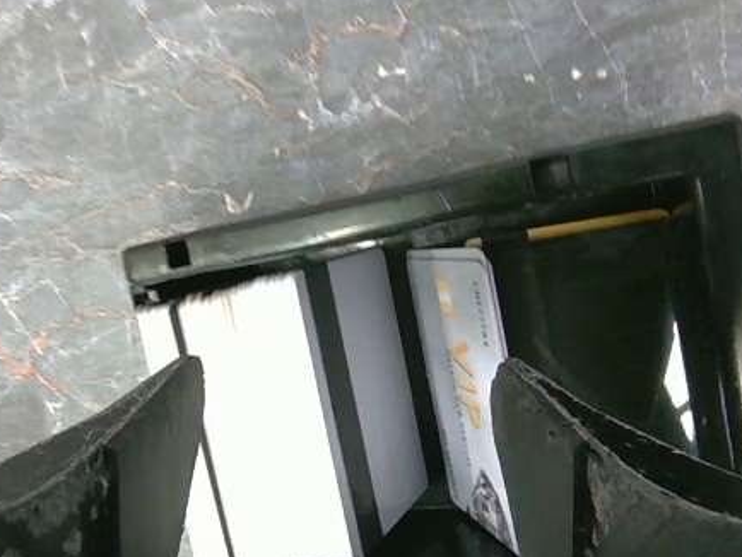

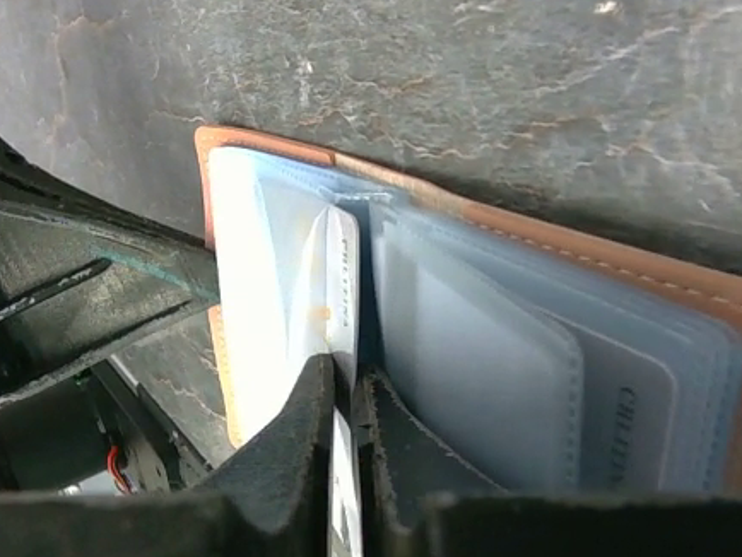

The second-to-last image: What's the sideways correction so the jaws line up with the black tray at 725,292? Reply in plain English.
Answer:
71 mm to the right to line up with the black tray at 725,292.
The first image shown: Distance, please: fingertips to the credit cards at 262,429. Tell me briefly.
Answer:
roughly 50 mm
